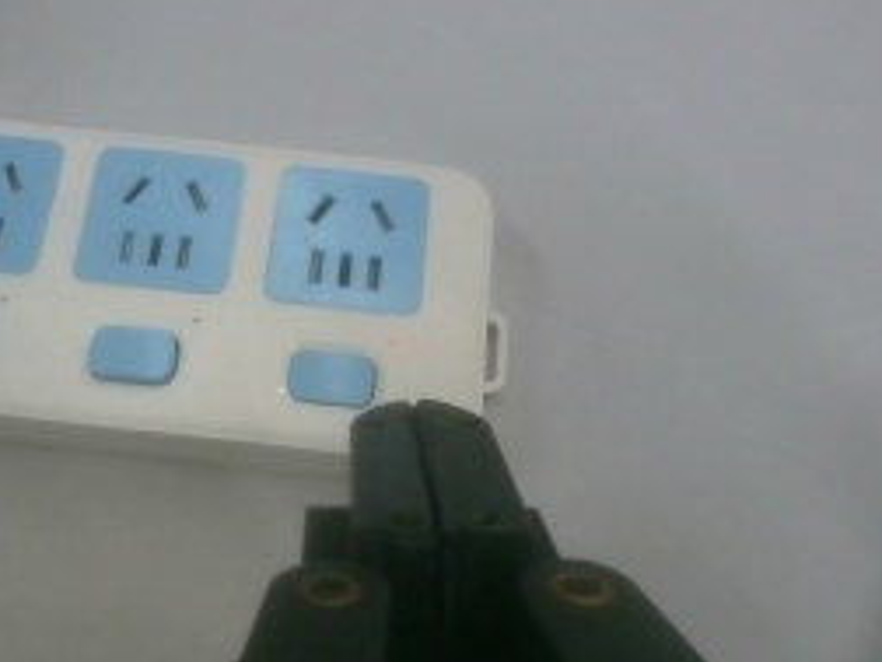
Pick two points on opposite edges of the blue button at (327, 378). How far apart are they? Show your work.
Real size ≈ 1.8 cm
Edge pixels: (288, 374), (375, 383)
Size in the image = √((375 − 288)² + (383 − 374)²) = 87 px
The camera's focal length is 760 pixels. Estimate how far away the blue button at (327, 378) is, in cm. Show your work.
Depth = focal length × real size ÷ size in the image = 760 × 1.8 ÷ 87 = 15.7 cm
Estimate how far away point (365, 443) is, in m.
0.109
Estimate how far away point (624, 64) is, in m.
0.219
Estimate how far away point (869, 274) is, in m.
0.203
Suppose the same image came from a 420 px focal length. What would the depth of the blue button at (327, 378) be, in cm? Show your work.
Depth = focal length × real size ÷ size in the image = 420 × 1.8 ÷ 87 = 8.7 cm
